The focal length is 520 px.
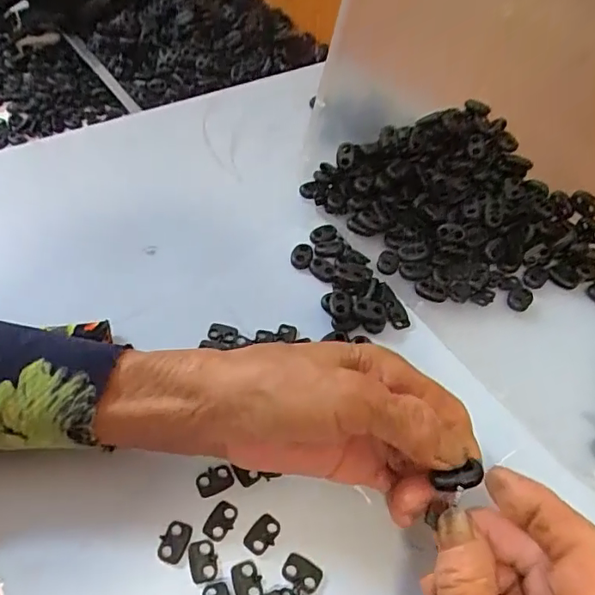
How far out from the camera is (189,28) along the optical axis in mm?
573

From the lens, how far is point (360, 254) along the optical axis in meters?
0.37

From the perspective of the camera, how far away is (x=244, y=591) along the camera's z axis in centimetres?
24.2

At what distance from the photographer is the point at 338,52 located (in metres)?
0.37

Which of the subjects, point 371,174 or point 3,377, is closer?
point 3,377

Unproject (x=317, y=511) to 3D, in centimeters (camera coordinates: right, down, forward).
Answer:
(1.0, 10.9, 26.9)

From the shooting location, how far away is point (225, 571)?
9.75 inches

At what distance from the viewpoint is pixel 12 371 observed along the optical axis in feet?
0.79

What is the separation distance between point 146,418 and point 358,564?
0.409 feet

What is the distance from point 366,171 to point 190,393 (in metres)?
0.24

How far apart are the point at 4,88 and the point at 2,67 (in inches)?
1.95

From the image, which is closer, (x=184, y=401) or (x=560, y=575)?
(x=560, y=575)

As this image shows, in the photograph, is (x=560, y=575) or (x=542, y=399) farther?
(x=542, y=399)

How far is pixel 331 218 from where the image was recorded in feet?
1.29

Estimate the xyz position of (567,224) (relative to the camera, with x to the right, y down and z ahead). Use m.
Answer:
(0.199, -0.053, 0.386)

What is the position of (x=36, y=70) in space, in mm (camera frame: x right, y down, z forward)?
(-321, -280, 645)

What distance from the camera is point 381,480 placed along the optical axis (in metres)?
0.26

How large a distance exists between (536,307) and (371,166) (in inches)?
6.24

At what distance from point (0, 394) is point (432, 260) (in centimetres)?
27.2

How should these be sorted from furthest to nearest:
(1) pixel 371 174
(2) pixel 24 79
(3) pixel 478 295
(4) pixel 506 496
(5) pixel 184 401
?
1. (2) pixel 24 79
2. (1) pixel 371 174
3. (3) pixel 478 295
4. (5) pixel 184 401
5. (4) pixel 506 496

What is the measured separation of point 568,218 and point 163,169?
319 millimetres

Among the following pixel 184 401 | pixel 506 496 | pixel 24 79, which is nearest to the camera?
pixel 506 496

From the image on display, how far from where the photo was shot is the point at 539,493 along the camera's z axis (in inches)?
7.80
